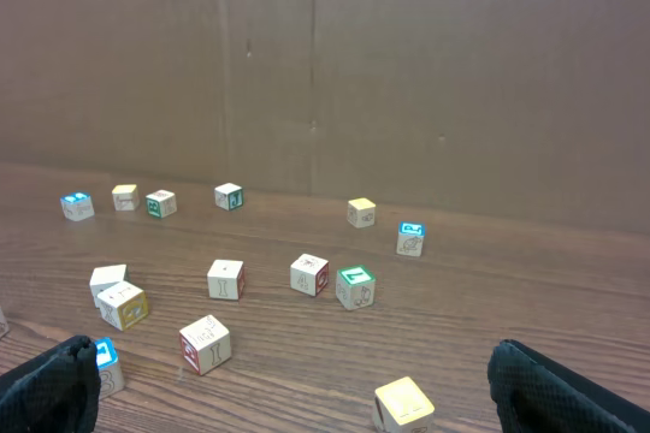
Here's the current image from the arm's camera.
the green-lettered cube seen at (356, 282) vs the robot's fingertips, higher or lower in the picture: higher
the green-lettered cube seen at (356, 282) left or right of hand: right
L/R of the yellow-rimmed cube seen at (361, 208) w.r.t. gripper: right
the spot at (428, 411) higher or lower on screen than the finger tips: lower
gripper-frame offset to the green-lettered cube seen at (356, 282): right by 50 mm; down by 145 mm; forward by 245 mm
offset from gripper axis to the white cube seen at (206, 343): left by 78 mm; down by 149 mm
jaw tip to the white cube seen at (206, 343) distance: 236 mm
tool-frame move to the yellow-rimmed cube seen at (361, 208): right by 76 mm; down by 141 mm; forward by 414 mm
